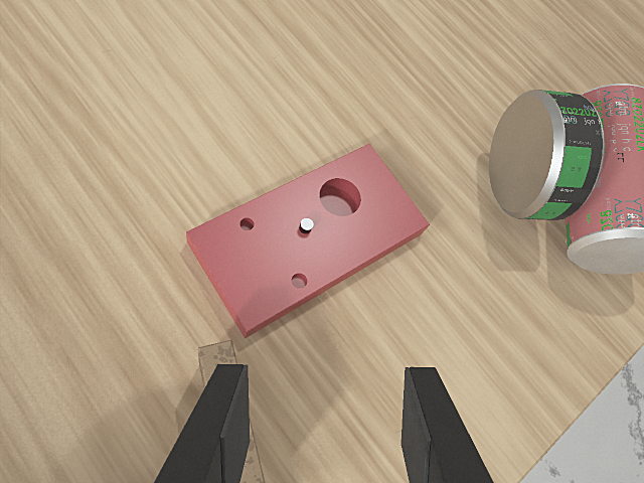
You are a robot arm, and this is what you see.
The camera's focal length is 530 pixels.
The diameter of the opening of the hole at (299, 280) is 0.010 m.
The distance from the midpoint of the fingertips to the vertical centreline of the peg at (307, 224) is 0.127 m.
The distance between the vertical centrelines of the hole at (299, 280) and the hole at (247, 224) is 0.048 m.
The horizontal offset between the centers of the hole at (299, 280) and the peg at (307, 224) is 0.035 m.
